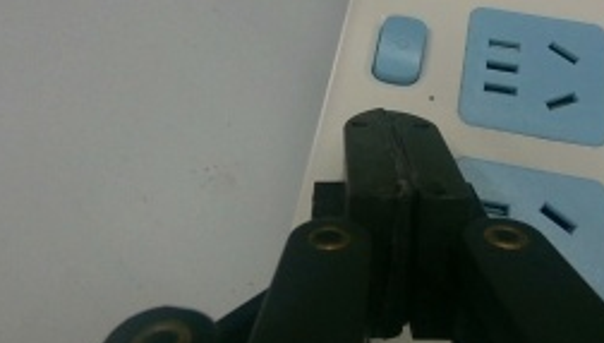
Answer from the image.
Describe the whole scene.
A white power strip with light blue socket panels and a blue switch lies on the right side of a plain grey surface. A dark gripper with closed jaws reaches in from the bottom, covering part of the strip. The left side of the surface is mostly empty.
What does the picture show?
A black gripper is in front of a white power strip with blue sockets and a blue switch, on a plain grey surface.
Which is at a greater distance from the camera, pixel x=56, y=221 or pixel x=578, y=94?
Pixel x=56, y=221
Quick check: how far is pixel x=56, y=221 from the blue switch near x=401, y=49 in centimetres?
~10.4 centimetres
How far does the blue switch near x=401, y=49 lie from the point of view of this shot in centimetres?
~12.3 centimetres
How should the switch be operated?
Press it gently with closed fingertips.
